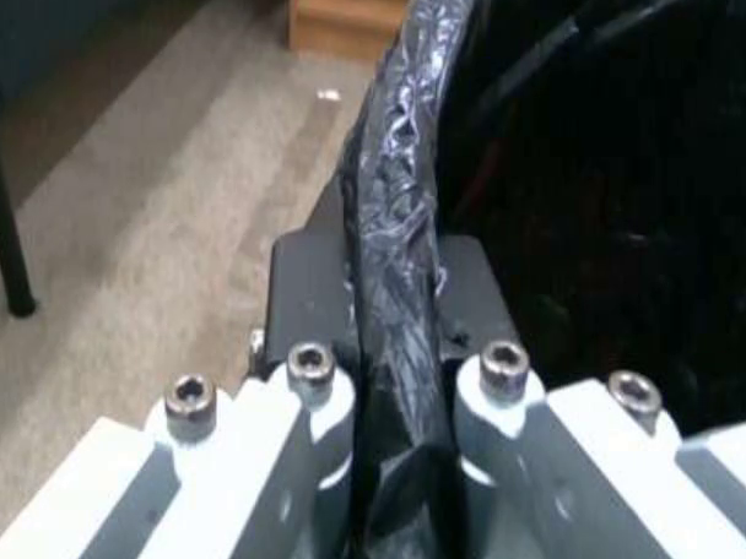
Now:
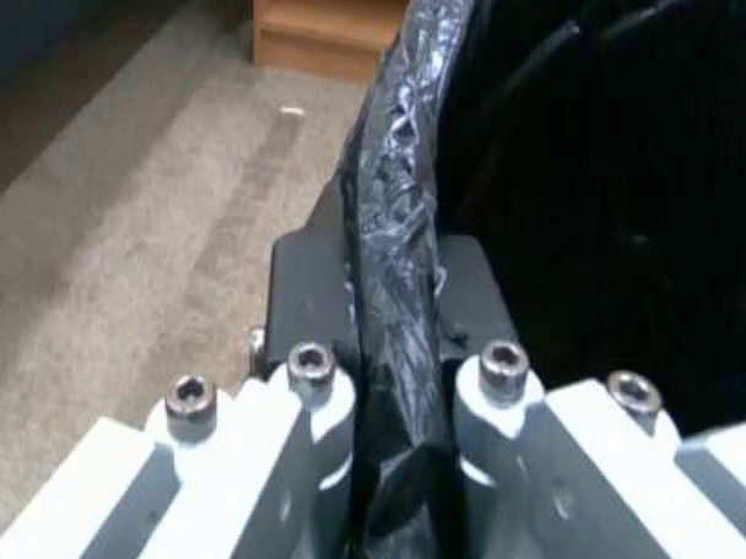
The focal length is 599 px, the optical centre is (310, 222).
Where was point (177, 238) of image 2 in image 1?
[220, 220]
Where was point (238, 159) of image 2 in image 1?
[277, 144]
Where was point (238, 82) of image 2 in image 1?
[274, 67]
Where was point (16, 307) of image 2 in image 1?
[65, 286]
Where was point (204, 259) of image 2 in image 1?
[247, 242]
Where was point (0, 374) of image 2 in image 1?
[53, 352]
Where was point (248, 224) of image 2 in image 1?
[289, 208]
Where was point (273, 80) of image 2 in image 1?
[308, 65]
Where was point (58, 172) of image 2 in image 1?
[101, 155]
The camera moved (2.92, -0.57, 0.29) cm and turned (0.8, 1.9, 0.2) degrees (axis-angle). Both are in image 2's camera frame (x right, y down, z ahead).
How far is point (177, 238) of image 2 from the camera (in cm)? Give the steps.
In image 1: (220, 220)
Lens distortion: small
Corrected for the turn = (220, 220) rotated by (-0.8, -1.9, -0.2) degrees = (200, 229)
Parallax in x = 200 - 177 = 23 px
Pixels from centre = 200 - 310 = -110 px
Depth = (focal length · move right - pixels from centre · move ahead) / parallax = (599 · 2.92 - (-110) · 0.29) / 23 = (1749.08 - (-31.9)) / 23 = 1780.98 / 23 = 77.4 cm
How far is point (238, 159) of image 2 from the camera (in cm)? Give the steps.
In image 1: (277, 144)
Lens distortion: small, but non-square pixels can throw off triangulation
Estimated depth ≈ 91.3 cm
